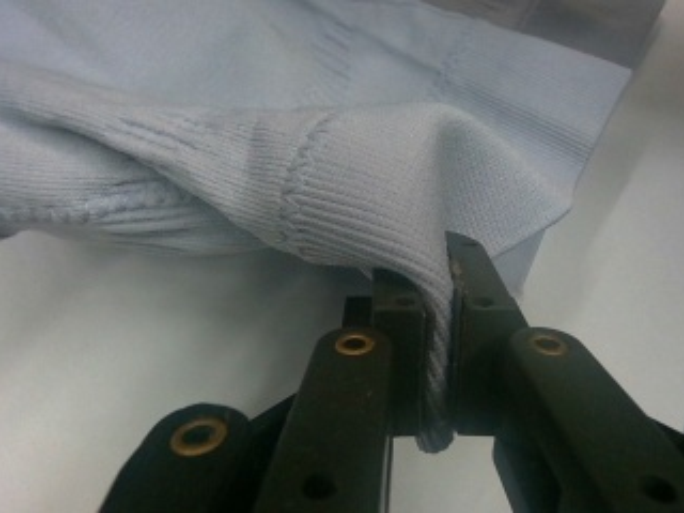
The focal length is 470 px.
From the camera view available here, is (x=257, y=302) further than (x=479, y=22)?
No

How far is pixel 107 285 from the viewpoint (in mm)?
187

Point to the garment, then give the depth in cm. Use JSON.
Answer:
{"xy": [302, 180], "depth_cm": 9.2}

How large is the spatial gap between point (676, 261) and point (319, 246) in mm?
154

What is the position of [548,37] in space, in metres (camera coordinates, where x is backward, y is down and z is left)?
(-0.216, -0.106, -0.100)

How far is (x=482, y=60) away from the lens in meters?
0.20

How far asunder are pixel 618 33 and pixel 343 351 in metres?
0.23

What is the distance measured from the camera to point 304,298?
0.18m

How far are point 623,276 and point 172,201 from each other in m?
0.16

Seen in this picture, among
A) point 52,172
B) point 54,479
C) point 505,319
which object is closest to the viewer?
point 505,319

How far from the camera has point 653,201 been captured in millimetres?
182

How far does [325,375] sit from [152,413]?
0.400 feet

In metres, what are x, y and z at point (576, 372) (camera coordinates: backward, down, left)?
(-0.064, 0.017, -0.034)

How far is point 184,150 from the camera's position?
0.334 ft

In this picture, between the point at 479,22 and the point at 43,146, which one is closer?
the point at 43,146

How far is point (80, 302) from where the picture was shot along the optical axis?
7.29 inches

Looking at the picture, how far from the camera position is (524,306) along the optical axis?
168mm

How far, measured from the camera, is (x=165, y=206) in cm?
11.9
